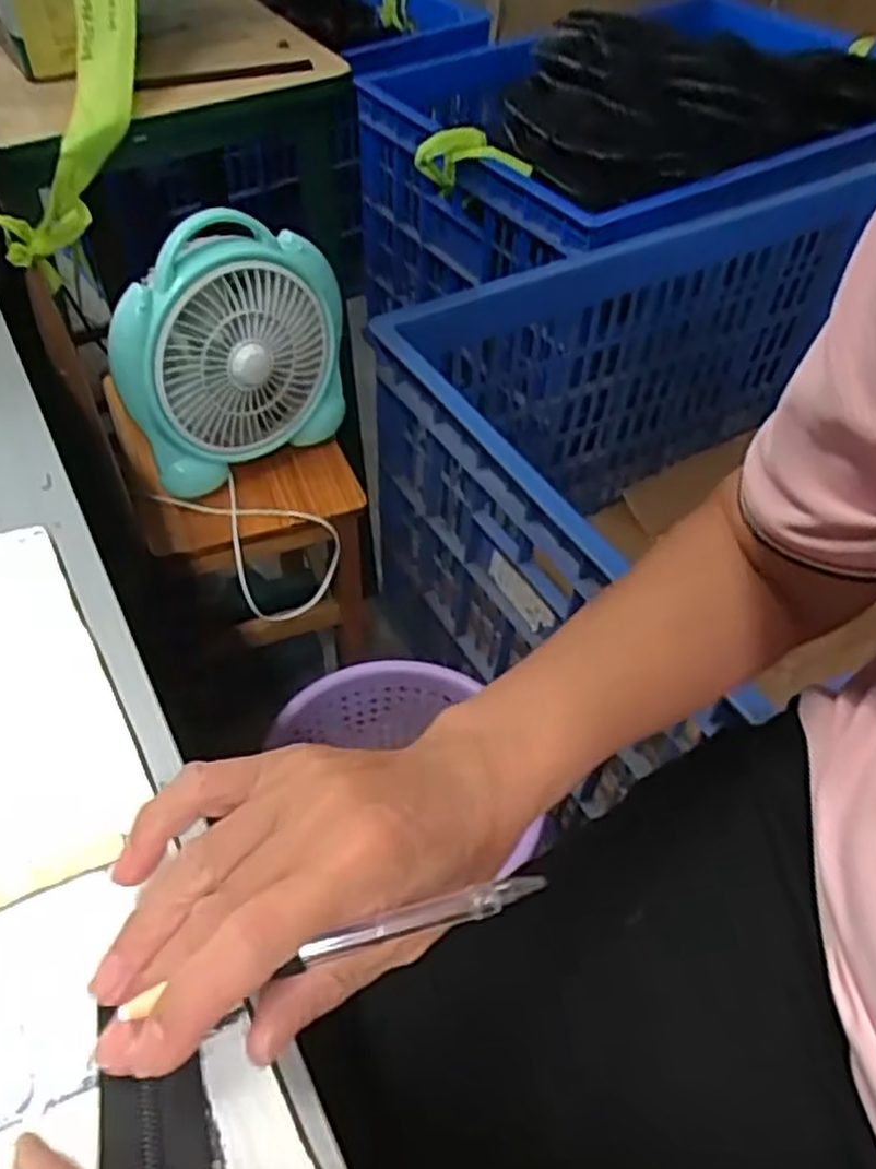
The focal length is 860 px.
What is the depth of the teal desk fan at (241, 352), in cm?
84.6
